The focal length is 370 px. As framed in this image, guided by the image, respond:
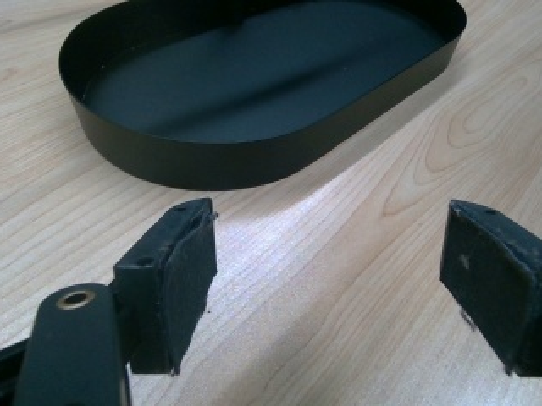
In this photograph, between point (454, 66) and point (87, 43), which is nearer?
point (87, 43)

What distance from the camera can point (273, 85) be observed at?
0.787ft

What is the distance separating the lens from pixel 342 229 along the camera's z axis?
0.17m

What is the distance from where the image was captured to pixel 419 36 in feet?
0.99

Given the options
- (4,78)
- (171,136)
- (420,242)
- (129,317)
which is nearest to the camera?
(129,317)

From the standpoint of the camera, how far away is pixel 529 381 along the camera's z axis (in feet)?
0.42

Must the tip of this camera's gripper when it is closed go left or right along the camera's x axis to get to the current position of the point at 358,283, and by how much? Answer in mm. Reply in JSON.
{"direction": "right", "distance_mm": 19}

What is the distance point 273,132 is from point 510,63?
222mm

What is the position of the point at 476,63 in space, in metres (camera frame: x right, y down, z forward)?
(0.165, -0.112, 0.282)

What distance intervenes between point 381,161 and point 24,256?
173 millimetres

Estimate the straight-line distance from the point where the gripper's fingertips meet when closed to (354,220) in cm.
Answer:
6.4

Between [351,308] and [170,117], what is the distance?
144 mm

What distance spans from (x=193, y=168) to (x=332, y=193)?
68mm

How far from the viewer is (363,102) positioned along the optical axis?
0.650 ft

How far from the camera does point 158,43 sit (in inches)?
10.27

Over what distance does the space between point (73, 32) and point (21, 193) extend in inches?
3.69

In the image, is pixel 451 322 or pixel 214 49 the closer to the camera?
pixel 451 322

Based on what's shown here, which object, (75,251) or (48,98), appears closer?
(75,251)

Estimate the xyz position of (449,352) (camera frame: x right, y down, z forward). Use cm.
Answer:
(6.7, 5.7, 13.4)

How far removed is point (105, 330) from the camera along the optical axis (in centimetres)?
5.7

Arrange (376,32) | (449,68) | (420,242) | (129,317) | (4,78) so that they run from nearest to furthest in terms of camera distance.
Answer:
(129,317)
(420,242)
(4,78)
(449,68)
(376,32)

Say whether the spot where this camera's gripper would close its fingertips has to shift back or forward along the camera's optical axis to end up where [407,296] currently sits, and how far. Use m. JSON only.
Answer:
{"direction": "forward", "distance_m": 0.035}

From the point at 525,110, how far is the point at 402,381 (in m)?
0.22

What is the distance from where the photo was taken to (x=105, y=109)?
0.21 m

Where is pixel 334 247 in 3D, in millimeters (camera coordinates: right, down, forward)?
(28, 20, 162)

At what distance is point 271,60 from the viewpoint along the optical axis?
0.26 meters

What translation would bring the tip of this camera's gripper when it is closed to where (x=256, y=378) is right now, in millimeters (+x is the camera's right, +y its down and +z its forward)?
(-22, 52, 13)
